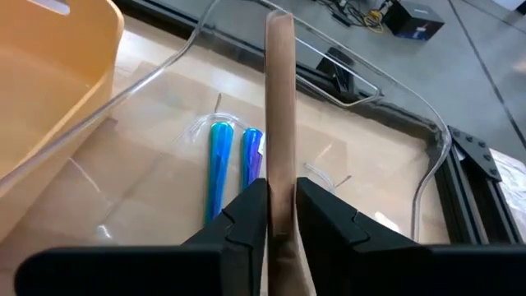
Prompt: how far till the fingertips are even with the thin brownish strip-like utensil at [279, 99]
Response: 0.6 centimetres

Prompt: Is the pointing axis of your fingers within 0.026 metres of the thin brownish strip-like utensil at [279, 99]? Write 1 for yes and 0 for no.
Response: 0

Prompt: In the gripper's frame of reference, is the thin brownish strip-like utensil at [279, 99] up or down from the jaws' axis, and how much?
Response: up by 3.7 centimetres

